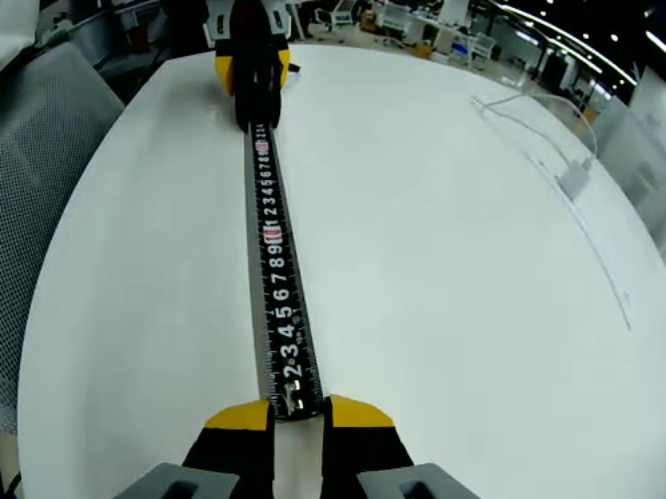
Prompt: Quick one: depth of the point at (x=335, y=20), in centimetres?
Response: around 342.0 centimetres

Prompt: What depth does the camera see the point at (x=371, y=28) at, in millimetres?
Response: around 3349 millimetres

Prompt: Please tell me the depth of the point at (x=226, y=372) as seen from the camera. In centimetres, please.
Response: around 12.6 centimetres

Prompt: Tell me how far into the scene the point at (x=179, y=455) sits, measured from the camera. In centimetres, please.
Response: around 9.6 centimetres

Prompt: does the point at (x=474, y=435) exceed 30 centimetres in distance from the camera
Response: no

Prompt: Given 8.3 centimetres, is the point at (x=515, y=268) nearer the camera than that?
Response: no

